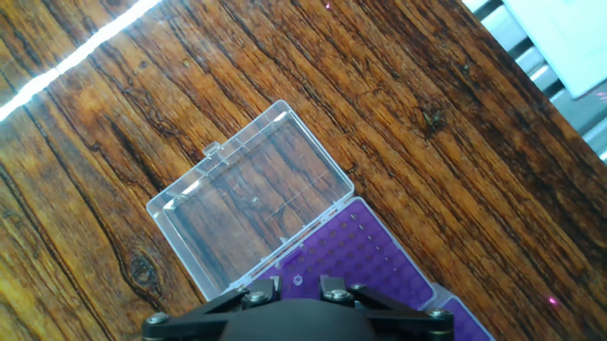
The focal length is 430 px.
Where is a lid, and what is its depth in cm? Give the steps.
Position in the image: (253, 194)
Edge pixels: (174, 249), (318, 142)
Apparent size = √((318 - 174)² + (249 - 142)²) = 179 px
Physical size ≈ 13.5 cm
Depth = focal length × physical size / apparent size = 430 × 13.5 / 179 = 32.4 cm
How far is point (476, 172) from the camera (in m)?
0.324
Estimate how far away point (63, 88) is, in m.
0.334
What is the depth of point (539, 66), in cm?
32.7
